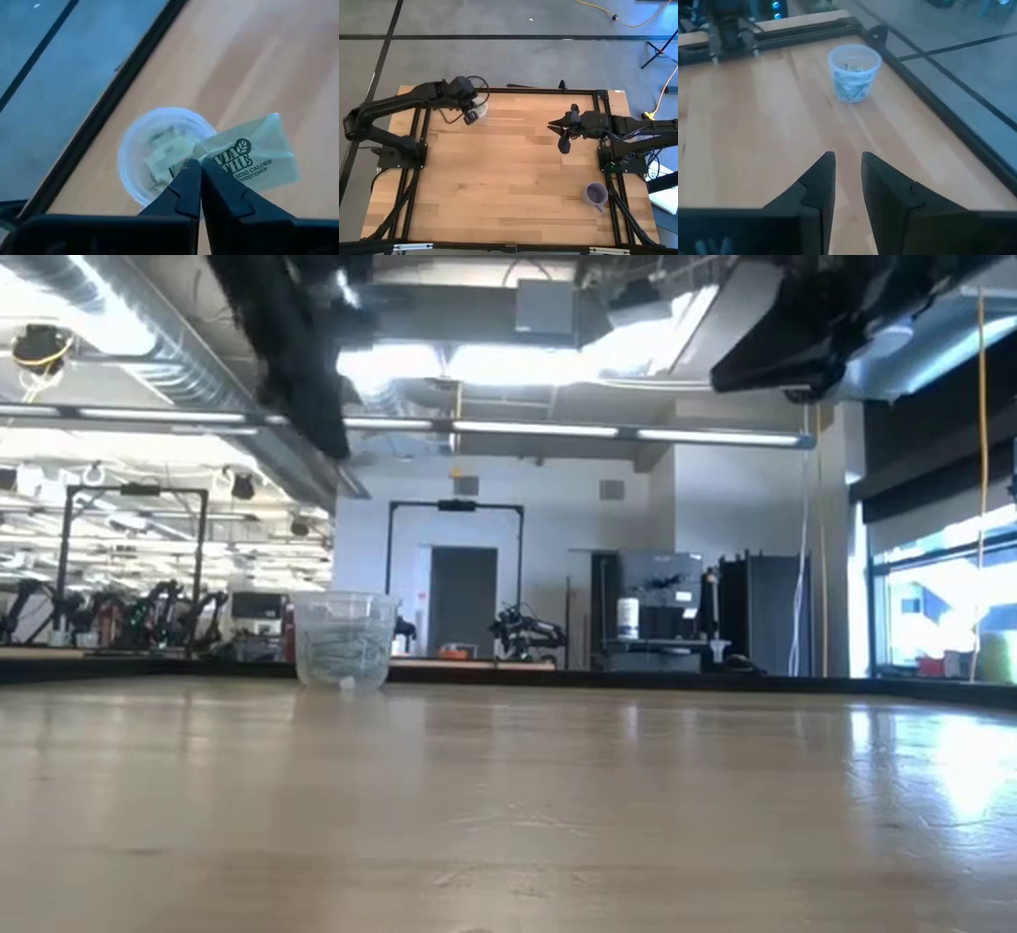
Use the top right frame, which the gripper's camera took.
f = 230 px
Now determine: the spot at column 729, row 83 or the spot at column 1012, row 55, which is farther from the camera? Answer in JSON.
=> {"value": "spot at column 1012, row 55"}
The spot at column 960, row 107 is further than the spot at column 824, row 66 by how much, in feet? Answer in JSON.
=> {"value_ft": 3.9}
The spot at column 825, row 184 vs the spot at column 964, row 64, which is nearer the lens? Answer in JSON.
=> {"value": "spot at column 825, row 184"}
